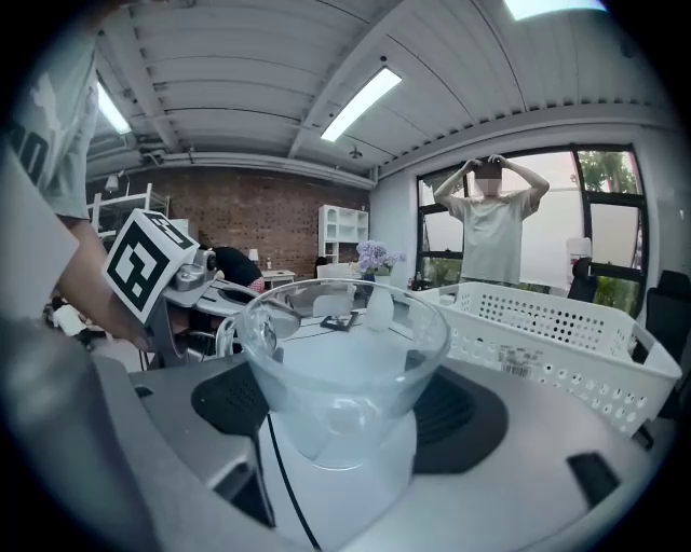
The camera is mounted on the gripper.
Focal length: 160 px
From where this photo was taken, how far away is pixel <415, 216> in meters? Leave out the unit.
2.84
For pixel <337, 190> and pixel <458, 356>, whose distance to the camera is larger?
pixel <337, 190>
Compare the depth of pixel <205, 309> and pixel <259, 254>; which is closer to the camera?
pixel <205, 309>
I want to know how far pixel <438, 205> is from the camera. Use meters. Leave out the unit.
2.51
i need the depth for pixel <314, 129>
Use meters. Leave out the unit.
1.89
